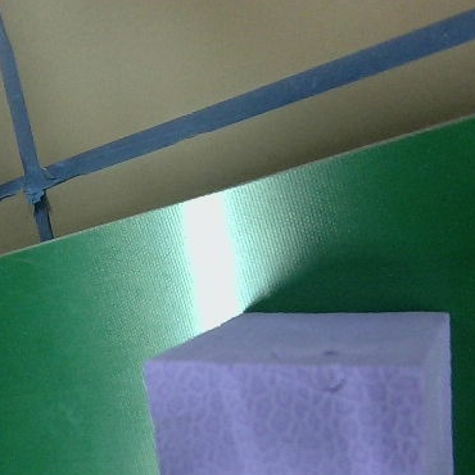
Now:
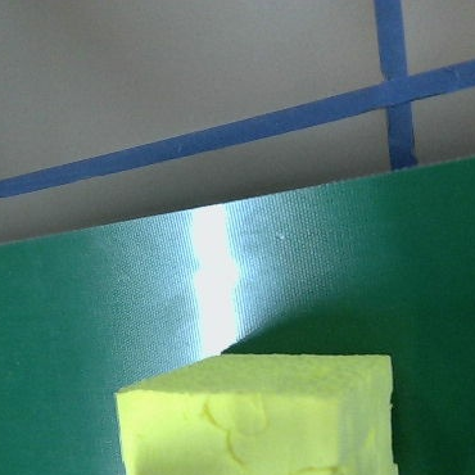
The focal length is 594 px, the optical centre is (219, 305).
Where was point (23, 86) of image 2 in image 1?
[97, 38]
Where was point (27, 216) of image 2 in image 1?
[116, 193]
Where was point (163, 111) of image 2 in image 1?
[288, 40]
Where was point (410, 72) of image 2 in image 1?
out of view
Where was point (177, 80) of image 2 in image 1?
[305, 0]
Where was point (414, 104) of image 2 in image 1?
out of view
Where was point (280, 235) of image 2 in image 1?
moved
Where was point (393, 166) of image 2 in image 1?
out of view
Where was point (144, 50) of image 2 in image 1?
out of view
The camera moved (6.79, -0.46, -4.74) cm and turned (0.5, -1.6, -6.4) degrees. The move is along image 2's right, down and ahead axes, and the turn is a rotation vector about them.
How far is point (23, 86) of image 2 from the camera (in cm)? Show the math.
In image 1: (97, 38)
Lens distortion: small
Without the rotation = (97, 38) rotated by (-0.5, 1.6, 6.4) degrees = (145, 35)
Disparity in x = 145 − 23 = 122 px
Pixels from centre = 145 − 219 = -74 px
Depth = (focal length × move right − pixels from centre × move ahead) / disparity = (594 × 6.79 − (-74) × (-4.74)) / 122 = (4033.26 − 350.76) / 122 = 3682.5 / 122 = 30.2 cm
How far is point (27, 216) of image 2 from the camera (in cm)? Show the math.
In image 1: (116, 193)
Lens distortion: small
Without the rotation = (116, 193) rotated by (-0.5, 1.6, 6.4) degrees = (146, 189)
Disparity in x = 146 − 27 = 119 px
Pixels from centre = 146 − 219 = -73 px
Depth = (focal length × move right − pixels from centre × move ahead) / disparity = (594 × 6.79 − (-73) × (-4.74)) / 119 = (4033.26 − 346.02) / 119 = 3687.24 / 119 = 31.0 cm
